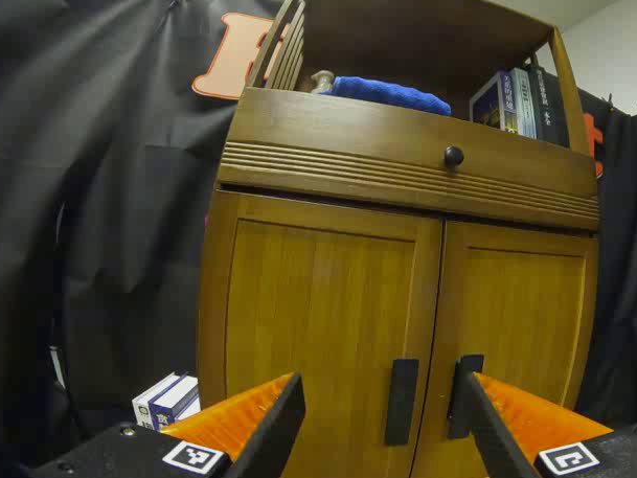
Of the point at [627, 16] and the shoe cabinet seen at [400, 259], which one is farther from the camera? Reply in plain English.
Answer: The point at [627, 16], by depth.
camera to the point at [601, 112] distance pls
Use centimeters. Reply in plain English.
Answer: Roughly 85 centimeters from the viewpoint.
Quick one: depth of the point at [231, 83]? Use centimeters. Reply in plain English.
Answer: About 75 centimeters from the camera.
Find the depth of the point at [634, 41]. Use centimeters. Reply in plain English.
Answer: Roughly 92 centimeters.
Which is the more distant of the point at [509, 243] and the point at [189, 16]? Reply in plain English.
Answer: The point at [189, 16] is the more distant one.
